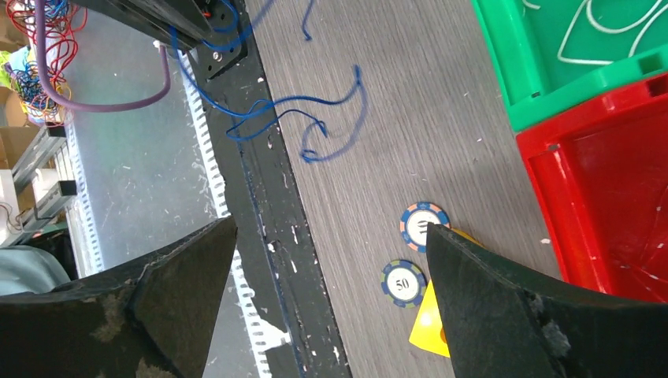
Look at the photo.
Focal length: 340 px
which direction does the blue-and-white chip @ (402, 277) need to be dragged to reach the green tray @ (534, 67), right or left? right
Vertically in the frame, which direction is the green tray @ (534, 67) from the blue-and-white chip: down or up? up
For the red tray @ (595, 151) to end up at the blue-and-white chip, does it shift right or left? left
